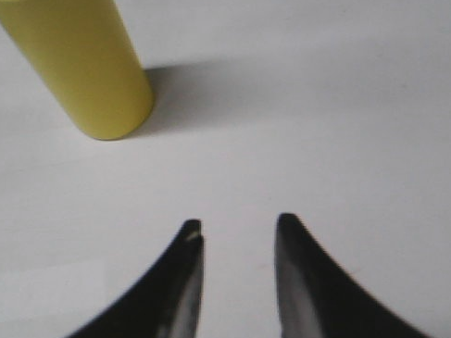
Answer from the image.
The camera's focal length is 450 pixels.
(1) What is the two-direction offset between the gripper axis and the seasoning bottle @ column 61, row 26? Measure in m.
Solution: left 0.096 m, then up 0.036 m
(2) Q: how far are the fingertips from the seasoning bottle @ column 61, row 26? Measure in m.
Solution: 0.176 m
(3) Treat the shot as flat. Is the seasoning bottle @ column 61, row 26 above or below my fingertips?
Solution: above
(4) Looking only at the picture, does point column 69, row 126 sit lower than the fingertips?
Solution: no
